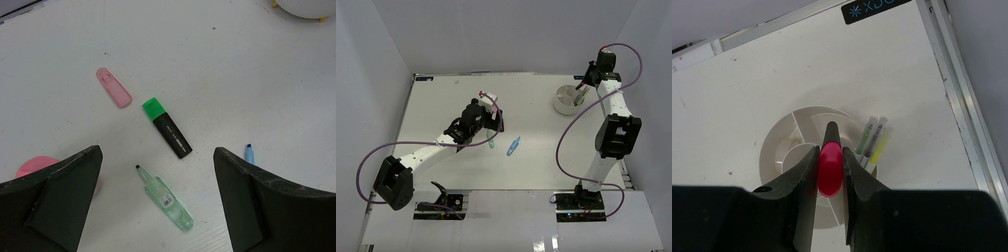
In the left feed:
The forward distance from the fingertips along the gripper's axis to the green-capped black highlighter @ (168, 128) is twelve centimetres.
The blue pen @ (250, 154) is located twenty-one centimetres from the end effector's fingertips.
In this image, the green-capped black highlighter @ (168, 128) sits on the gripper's right.
